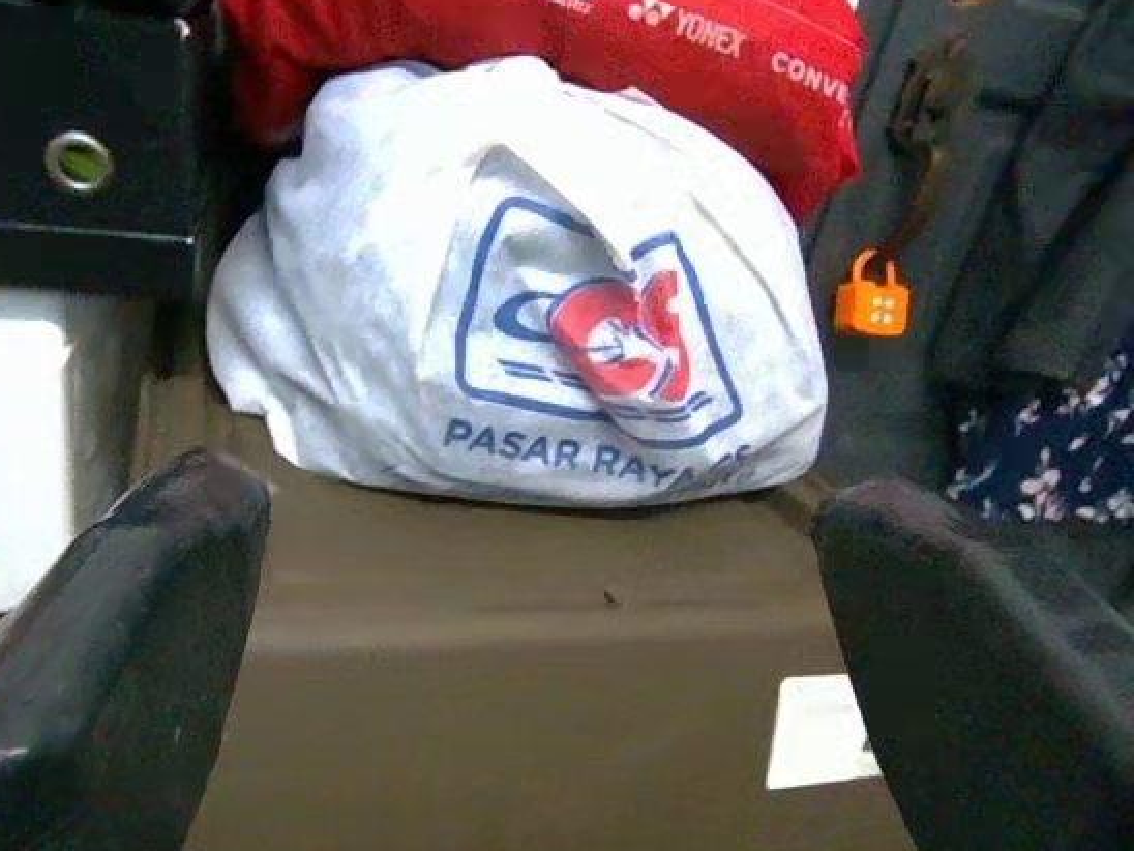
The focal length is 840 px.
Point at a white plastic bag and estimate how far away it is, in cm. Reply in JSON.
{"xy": [516, 284], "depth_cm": 40.0}
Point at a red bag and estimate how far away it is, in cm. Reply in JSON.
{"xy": [754, 54], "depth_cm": 45.9}
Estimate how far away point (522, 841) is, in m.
0.33
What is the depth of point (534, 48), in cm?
45.6
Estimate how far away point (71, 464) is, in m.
0.43
